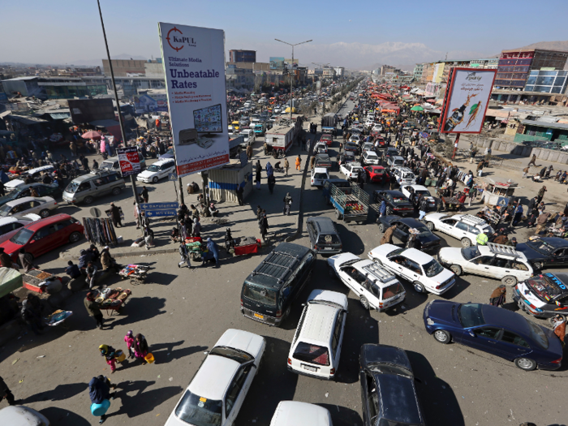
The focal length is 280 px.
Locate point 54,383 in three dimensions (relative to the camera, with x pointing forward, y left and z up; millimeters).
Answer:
(7406, 6027, -4480)

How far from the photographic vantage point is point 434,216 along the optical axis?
53.1 ft

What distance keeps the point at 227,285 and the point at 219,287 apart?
33cm

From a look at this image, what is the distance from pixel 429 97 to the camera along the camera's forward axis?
2699 inches

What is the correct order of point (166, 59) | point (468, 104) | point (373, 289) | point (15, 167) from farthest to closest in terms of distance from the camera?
point (468, 104), point (15, 167), point (166, 59), point (373, 289)

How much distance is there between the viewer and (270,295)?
8688 millimetres

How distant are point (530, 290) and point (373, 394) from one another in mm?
7766

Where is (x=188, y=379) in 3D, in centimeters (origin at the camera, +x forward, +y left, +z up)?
(748, 253, -442)

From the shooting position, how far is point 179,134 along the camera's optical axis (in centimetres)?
1343

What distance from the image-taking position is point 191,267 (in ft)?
41.0

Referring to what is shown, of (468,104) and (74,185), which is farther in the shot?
(468,104)

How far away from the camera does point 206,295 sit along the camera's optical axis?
35.1 feet

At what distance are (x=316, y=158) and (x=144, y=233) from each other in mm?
16806

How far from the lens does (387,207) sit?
17.7 m

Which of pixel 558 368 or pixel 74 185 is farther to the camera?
pixel 74 185

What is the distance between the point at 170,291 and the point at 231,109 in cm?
5637

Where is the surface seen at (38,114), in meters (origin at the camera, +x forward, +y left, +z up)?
(31.73, 27.65, 11.15)

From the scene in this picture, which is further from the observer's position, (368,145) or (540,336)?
(368,145)

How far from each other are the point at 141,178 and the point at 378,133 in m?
30.4

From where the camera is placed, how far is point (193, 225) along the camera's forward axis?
46.2 ft

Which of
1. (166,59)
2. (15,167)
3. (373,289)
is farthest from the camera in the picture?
(15,167)

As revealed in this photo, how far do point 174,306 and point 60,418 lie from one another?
4069 mm

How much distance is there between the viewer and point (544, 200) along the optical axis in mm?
20438
